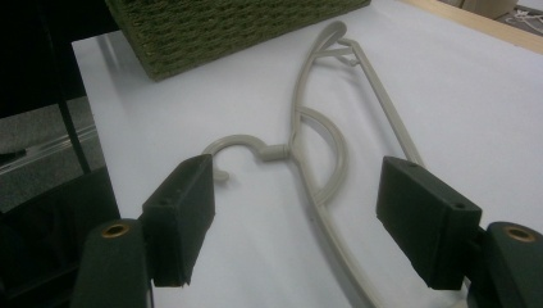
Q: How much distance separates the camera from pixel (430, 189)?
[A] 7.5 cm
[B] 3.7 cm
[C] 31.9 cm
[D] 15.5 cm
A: A
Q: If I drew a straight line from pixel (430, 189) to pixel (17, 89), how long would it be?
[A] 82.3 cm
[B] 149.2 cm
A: B
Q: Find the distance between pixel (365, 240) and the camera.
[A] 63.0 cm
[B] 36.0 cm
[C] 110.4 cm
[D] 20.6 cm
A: D
